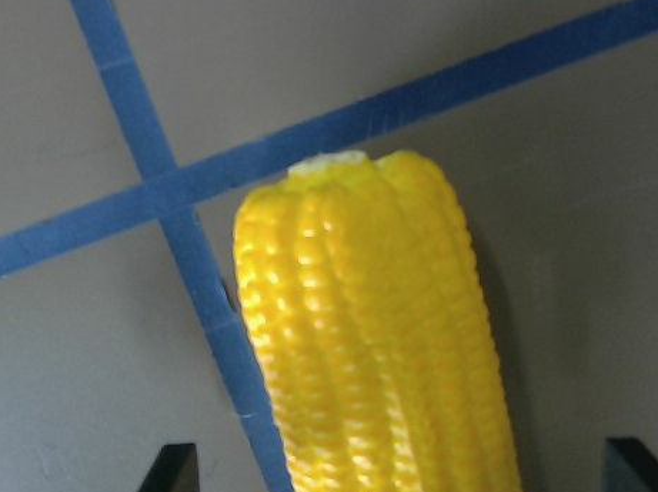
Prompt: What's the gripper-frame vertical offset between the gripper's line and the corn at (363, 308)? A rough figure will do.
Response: Up: 0.04 metres.

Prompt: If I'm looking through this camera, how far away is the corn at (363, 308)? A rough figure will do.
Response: About 0.12 metres.

